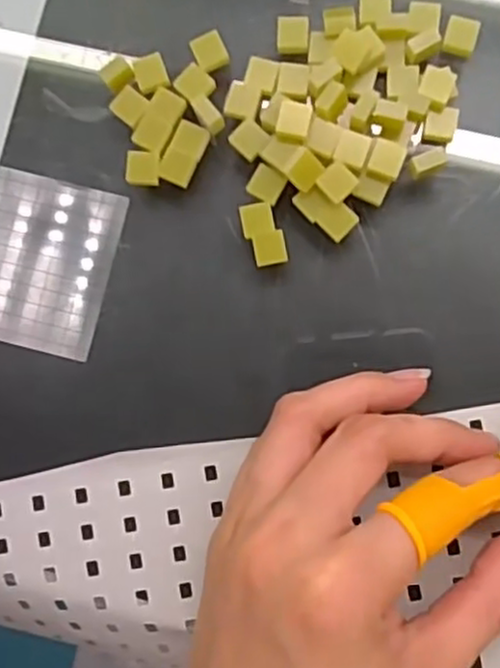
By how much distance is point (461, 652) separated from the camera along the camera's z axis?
7.91 inches

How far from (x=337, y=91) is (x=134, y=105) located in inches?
2.69

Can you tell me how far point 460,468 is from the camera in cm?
20.7

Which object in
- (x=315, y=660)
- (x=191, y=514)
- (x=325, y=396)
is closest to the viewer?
(x=315, y=660)

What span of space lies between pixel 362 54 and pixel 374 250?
0.06 m

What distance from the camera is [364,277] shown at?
0.789 feet

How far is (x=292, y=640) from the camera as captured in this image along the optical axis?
0.18m

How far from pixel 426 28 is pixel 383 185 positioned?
0.05m

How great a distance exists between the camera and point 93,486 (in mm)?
243

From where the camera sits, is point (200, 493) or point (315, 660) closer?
point (315, 660)

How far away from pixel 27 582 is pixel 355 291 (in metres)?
0.15

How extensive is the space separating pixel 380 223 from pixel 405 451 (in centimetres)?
7.9

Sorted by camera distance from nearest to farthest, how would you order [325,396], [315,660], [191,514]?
1. [315,660]
2. [325,396]
3. [191,514]

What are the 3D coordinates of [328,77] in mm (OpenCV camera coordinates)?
(25, -81, 230)

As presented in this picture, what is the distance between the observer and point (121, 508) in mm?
241

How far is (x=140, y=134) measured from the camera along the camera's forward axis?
244 mm

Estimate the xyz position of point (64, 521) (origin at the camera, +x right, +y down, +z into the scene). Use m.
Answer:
(-0.061, 0.062, 0.242)

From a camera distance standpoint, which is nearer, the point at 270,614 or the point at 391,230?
the point at 270,614

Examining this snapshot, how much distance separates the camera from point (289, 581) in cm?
18.6

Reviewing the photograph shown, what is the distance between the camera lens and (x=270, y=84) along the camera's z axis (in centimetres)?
24.1

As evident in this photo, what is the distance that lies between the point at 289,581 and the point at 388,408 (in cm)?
6.4

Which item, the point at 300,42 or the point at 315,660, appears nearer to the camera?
the point at 315,660

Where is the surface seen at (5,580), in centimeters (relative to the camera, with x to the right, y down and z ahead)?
(-8.2, 8.3, 24.6)
